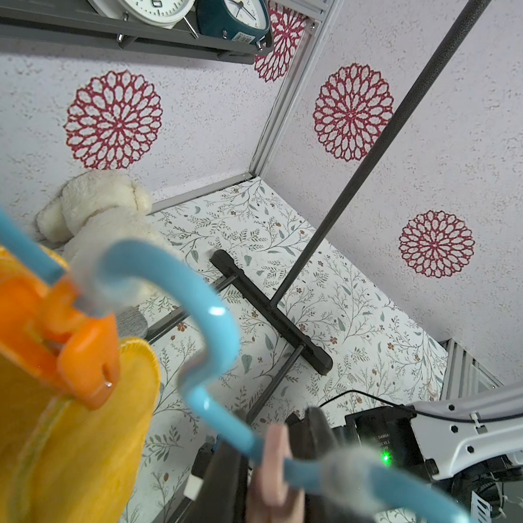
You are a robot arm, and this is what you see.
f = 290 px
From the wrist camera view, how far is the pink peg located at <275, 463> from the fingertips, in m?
Around 0.025 m, I'd say.
